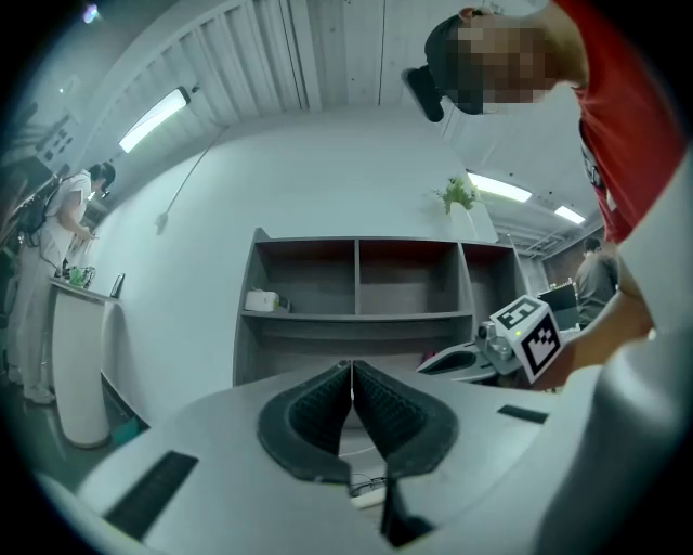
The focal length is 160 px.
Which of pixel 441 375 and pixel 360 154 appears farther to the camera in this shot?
pixel 360 154

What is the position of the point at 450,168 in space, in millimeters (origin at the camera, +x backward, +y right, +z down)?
(-751, 602, -627)

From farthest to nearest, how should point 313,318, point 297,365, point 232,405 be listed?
point 297,365 > point 313,318 > point 232,405

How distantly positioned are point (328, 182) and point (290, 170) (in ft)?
0.843

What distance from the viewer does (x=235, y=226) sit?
25.90 inches

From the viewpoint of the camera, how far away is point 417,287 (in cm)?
52.2

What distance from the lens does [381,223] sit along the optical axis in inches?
24.15

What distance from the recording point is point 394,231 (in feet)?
1.968

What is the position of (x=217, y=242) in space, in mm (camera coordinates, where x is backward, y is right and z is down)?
(-636, -605, -160)

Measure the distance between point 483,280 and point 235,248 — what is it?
100.9 cm

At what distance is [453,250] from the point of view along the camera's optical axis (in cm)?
45.3

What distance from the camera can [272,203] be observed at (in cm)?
68.6

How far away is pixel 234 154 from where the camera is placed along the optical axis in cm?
92.2

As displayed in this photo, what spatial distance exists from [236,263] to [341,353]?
1.740 feet

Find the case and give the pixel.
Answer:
[366, 491]

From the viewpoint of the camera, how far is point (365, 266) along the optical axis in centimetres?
55.2

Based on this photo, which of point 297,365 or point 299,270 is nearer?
point 297,365

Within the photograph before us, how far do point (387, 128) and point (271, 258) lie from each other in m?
1.211

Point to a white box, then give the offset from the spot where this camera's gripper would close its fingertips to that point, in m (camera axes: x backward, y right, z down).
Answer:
[261, 299], offset (-0.291, -0.234, 0.008)
